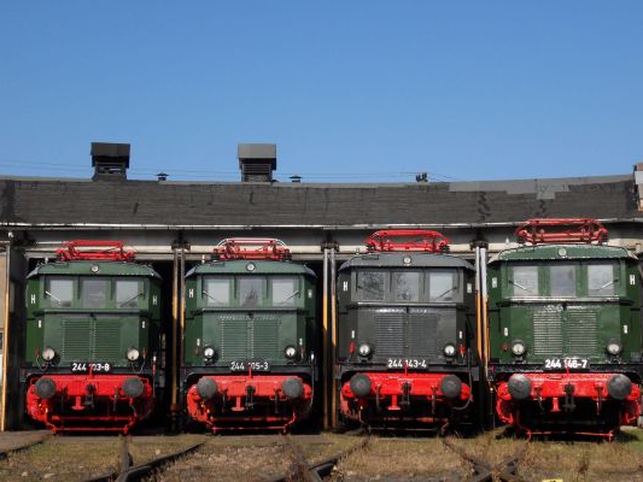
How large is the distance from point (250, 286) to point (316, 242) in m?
6.04

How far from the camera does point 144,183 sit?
26713mm

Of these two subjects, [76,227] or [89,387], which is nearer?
[89,387]

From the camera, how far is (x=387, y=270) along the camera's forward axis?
17969mm

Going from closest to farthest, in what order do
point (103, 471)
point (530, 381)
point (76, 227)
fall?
1. point (103, 471)
2. point (530, 381)
3. point (76, 227)

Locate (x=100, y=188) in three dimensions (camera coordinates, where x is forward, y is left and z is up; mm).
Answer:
(25930, 5867, 1395)

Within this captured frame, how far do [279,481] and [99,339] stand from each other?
8.76m

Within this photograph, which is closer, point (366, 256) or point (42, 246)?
point (366, 256)

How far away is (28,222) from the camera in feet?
78.4

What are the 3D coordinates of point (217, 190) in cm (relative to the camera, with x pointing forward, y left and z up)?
(2606, 278, 134)

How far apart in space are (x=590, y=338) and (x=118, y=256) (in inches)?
364

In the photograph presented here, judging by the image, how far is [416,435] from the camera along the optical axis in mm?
18101

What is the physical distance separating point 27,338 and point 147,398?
2762 mm

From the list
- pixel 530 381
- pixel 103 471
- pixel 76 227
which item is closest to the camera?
pixel 103 471

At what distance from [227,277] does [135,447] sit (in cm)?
412

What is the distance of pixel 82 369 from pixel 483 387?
8.56 m

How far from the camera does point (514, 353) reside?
55.0 ft

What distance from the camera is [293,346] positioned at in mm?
18134

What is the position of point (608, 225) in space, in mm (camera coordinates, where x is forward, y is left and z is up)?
(24228, -7184, 377)

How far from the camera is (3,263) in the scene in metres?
25.4

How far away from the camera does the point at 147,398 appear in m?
18.2

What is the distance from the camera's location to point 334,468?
1231cm

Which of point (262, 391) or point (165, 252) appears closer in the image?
point (262, 391)
